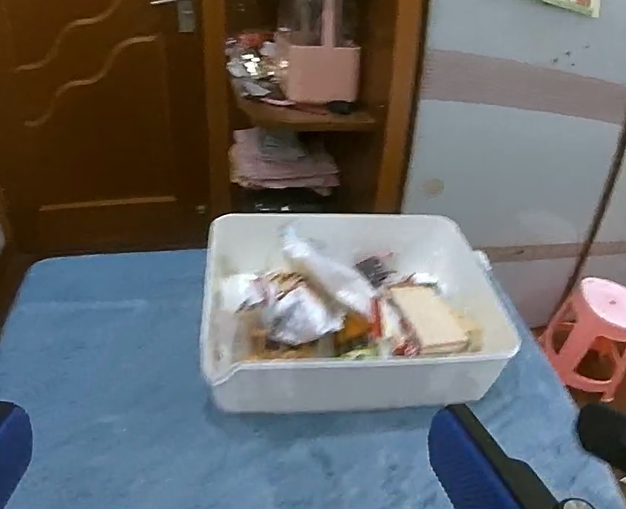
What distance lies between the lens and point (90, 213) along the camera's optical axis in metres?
1.653

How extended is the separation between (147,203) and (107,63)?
0.546m

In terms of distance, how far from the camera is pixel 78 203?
5.322 ft

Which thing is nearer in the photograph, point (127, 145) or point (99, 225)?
point (127, 145)

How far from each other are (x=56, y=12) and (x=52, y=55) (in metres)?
0.149

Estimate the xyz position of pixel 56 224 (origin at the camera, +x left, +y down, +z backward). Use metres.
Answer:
(0.982, -0.123, -1.641)

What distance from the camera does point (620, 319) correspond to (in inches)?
48.18

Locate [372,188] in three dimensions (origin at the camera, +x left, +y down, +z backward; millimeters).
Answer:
(-146, -157, -1133)

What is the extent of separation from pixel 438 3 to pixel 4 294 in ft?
5.441

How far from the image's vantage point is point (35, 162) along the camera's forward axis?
1.487 meters

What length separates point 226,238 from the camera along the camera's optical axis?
0.598m

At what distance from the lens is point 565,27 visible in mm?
968

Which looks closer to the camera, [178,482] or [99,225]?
[178,482]

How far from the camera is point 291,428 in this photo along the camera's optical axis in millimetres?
442

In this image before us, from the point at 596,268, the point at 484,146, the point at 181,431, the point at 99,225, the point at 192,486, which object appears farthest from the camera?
the point at 99,225

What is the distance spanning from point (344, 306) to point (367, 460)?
0.160m

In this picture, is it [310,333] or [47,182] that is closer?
[310,333]

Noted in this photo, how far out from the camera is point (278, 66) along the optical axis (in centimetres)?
119.7

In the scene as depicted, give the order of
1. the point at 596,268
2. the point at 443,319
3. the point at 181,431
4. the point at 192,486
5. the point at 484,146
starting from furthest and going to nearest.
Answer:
the point at 596,268 → the point at 484,146 → the point at 443,319 → the point at 181,431 → the point at 192,486

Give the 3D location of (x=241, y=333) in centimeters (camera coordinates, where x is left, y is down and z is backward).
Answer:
(7.3, 8.2, -48.3)

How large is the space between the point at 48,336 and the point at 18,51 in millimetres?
1260

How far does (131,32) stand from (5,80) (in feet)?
1.550

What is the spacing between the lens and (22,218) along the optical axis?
1595mm
